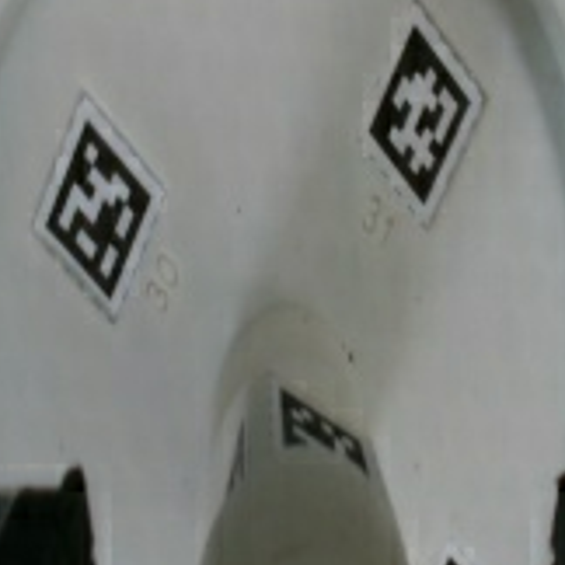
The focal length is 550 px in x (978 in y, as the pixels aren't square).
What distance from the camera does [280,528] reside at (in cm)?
9.0

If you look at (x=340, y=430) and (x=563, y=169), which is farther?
(x=563, y=169)

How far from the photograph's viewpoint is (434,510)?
16.6 centimetres

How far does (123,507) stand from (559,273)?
0.426ft

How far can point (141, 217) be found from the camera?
0.488ft

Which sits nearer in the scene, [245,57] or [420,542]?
[245,57]

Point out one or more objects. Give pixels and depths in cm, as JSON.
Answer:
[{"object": "disc", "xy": [273, 165], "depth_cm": 14.9}, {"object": "leg", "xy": [326, 514], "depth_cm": 9.1}]

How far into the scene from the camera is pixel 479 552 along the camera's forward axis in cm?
16.9

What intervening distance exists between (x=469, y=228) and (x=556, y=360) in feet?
0.115

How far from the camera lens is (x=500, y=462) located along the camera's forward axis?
0.541 feet

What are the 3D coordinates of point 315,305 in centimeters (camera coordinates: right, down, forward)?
(0.9, 0.4, 15.5)

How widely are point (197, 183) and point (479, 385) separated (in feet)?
0.287

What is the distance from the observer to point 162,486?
0.160 m

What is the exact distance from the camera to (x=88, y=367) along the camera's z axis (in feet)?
0.505

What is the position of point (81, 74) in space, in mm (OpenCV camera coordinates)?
(-52, -30, 142)

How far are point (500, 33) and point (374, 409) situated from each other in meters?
0.068

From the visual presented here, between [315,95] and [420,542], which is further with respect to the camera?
[420,542]

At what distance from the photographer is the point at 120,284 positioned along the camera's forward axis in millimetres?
151
